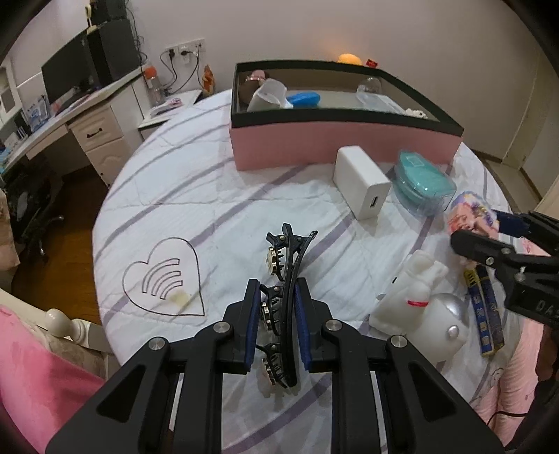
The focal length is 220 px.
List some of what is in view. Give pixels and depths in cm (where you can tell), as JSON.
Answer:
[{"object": "white striped bedspread", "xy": [196, 196], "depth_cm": 17.8}, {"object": "donut", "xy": [469, 213]}, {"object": "white figurine", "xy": [415, 293], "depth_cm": 8.6}, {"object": "long black hair clip", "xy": [289, 265], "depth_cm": 11.3}]

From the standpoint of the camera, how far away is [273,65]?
11.50 inches

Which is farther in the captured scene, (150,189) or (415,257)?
(150,189)

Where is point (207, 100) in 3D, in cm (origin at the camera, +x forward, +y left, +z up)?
(31.2, 11.5, 22.4)

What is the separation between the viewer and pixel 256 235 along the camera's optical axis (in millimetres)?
154

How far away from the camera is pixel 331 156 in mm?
198

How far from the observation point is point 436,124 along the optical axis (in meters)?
0.17

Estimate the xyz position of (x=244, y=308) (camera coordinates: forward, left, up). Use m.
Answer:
(0.087, 0.013, -0.034)

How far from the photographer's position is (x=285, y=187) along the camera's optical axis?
182 millimetres

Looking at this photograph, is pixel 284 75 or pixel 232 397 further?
pixel 284 75

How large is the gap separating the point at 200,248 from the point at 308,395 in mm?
120

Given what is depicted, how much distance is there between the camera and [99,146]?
756 millimetres

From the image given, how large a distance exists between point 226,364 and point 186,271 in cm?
9.0

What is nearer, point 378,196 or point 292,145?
point 378,196

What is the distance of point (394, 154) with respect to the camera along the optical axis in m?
0.20

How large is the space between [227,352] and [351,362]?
41 mm

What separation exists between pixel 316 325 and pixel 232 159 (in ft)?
0.59

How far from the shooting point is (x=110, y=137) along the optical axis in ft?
2.44
